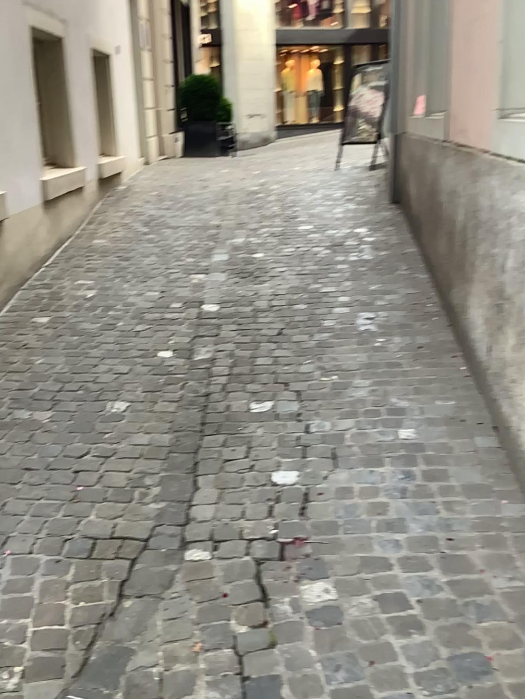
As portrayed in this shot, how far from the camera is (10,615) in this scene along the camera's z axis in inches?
93.0

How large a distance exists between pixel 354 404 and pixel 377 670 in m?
1.61

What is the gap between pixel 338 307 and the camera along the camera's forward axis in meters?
4.89

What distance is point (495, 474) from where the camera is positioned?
296 centimetres

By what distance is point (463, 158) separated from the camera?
3.94 metres

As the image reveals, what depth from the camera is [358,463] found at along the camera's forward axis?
311 centimetres

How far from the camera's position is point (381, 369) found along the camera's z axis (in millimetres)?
3949

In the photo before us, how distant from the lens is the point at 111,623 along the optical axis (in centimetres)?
236

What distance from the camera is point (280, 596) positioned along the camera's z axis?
7.90ft

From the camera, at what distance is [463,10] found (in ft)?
13.0

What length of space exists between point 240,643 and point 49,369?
2.25m

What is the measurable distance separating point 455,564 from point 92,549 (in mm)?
1145

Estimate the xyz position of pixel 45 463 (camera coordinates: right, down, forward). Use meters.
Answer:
(-0.84, 0.44, 3.21)

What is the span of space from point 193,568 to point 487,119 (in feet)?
7.64

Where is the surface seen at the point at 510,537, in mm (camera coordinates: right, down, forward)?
(765, 580, 2589)

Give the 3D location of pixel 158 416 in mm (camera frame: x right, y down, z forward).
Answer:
(-450, 290, 3598)

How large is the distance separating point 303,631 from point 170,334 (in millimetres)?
2554
